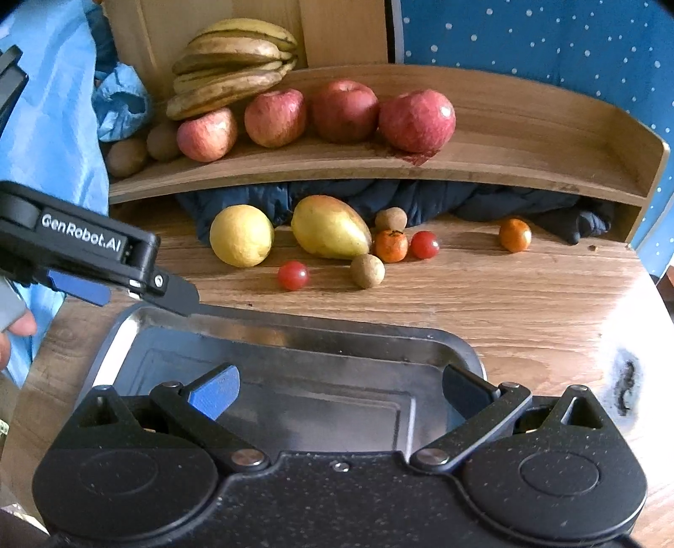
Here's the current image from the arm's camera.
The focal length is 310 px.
**is pixel (168,297) further away than 11 inches from cam**
nope

**What's the distance from my viewpoint to pixel (344,411)?**
7.6 inches

**Would you say pixel (309,39) lies more than 20 inches from where the camera is?**
nope

**Pixel (303,151) from pixel (91,380), distance?**
11.4 inches

